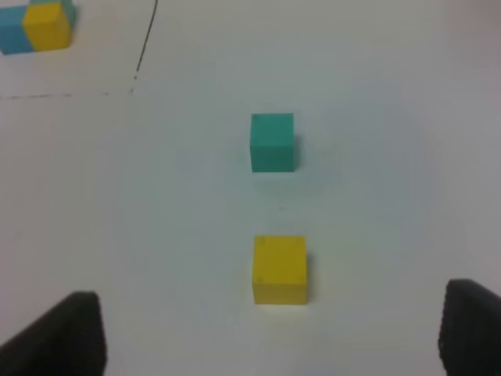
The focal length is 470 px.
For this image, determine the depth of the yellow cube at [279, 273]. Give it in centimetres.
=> 33.6 cm
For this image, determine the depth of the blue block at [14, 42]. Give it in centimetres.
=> 56.4 cm
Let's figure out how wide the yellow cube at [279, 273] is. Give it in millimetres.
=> 38 mm
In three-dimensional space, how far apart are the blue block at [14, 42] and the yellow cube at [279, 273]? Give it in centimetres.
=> 44.3 cm
